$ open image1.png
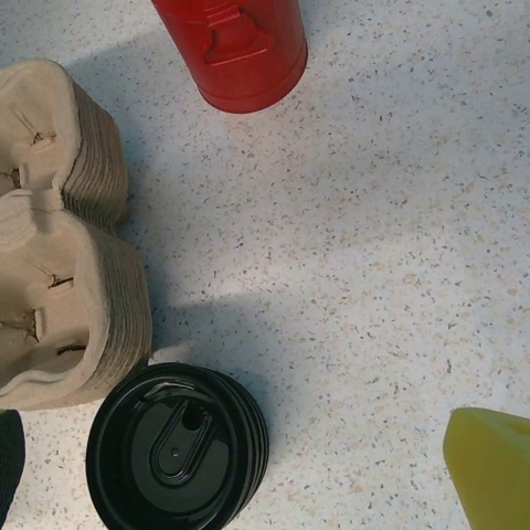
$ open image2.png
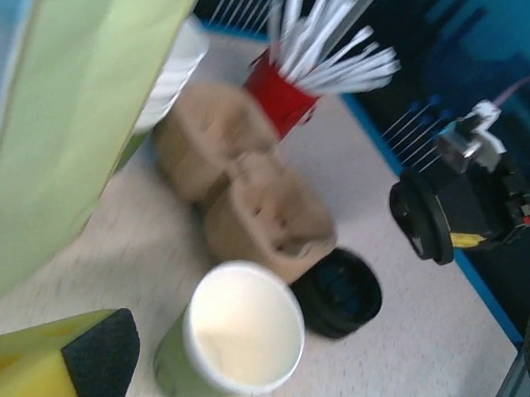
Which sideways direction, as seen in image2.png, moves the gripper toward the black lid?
Right
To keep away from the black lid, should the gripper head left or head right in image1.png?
Right
